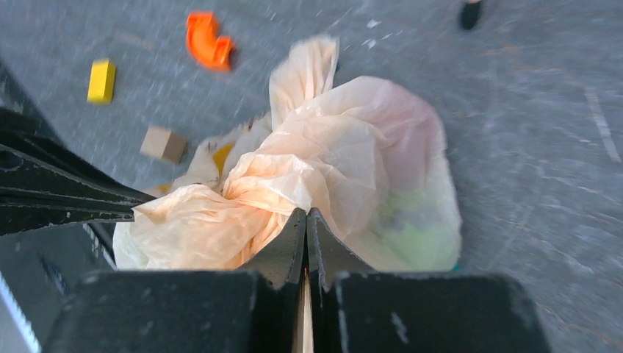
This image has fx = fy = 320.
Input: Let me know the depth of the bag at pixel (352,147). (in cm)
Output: 20.0 cm, roughly.
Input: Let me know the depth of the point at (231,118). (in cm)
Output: 35.4 cm, roughly.
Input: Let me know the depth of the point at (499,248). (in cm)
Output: 26.9 cm, roughly.
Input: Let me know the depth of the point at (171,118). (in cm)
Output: 37.1 cm, roughly.
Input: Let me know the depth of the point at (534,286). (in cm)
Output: 25.7 cm, roughly.
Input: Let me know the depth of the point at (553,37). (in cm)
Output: 29.7 cm, roughly.
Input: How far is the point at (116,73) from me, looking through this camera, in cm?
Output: It's about 40.6 cm away.
